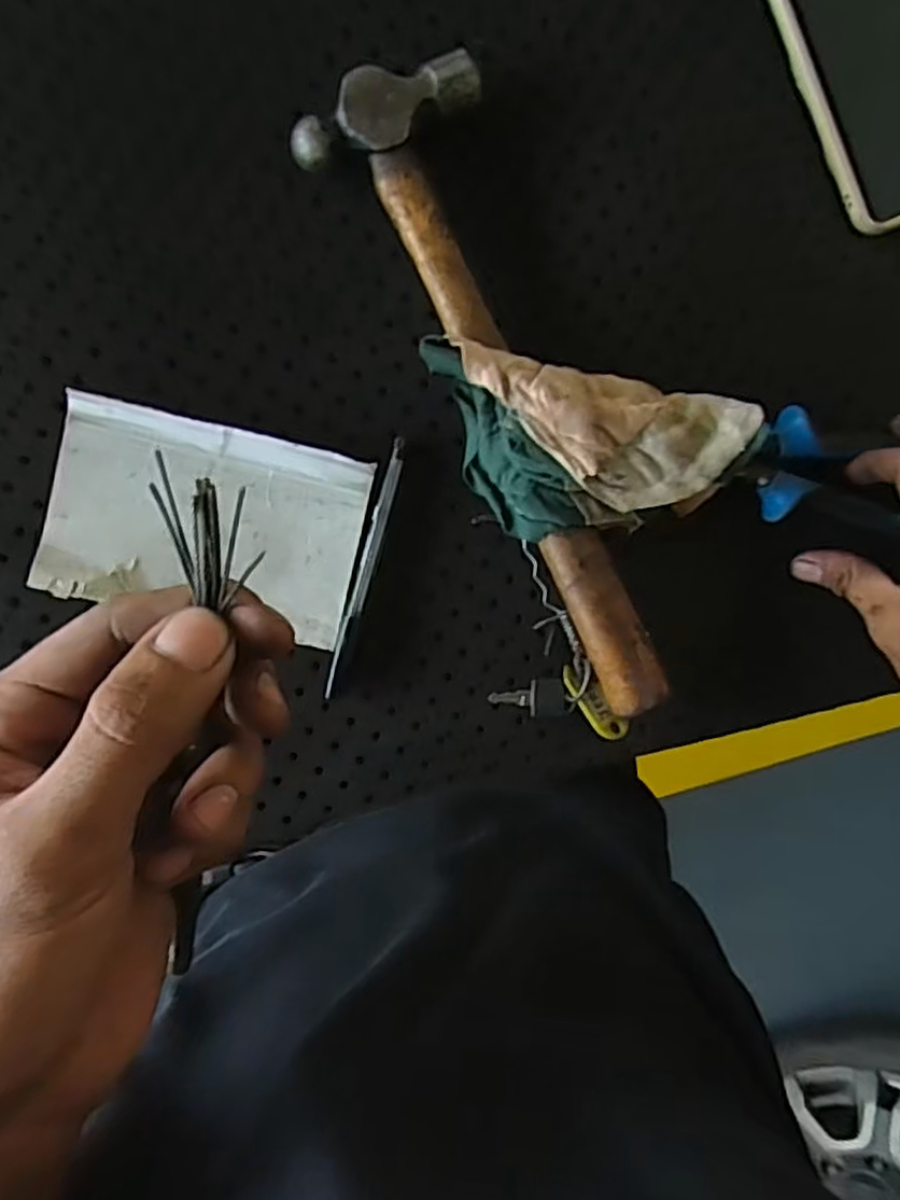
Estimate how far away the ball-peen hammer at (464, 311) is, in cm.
38.0
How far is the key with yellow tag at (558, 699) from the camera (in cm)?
40.4
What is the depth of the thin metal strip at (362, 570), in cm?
39.2
